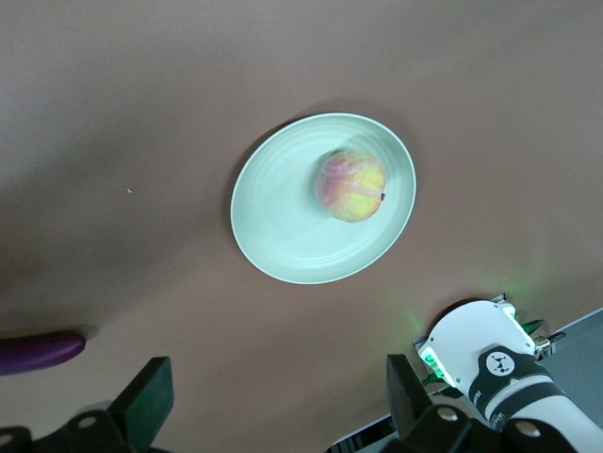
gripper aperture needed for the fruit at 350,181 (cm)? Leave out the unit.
7.1
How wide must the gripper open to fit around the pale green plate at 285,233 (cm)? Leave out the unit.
22.2
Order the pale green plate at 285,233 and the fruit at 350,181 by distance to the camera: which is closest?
fruit
